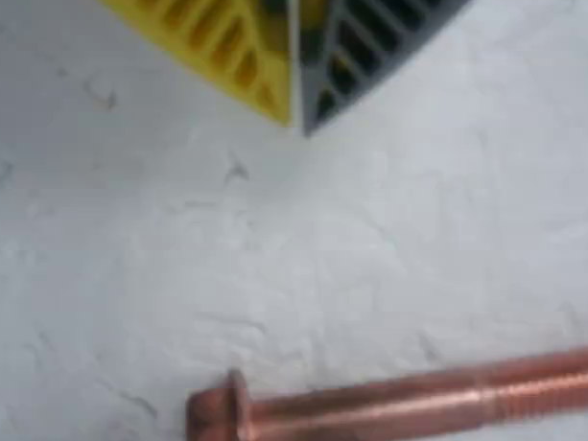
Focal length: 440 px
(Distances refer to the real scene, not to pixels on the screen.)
I'm wondering how far the spot at (363, 361) is from the spot at (224, 357). ~4.5 centimetres
Could you check if the spot at (172, 394) is closer to the camera than 20 centimetres? Return a boolean. True
How far off is the spot at (258, 388) from the spot at (420, 340)? ~5.5 centimetres
distance camera the spot at (224, 357) ~14.5 centimetres
Give the depth of the spot at (258, 388) relative to the camera. ~14.3 centimetres
30 centimetres: is the spot at (420, 340) farther than that from the camera? Return a boolean. False
What distance separates the spot at (142, 427) from the camera? ~14.1 centimetres
Find the real distance, not the image one, between the spot at (142, 427) and the spot at (172, 394). ~1.4 centimetres
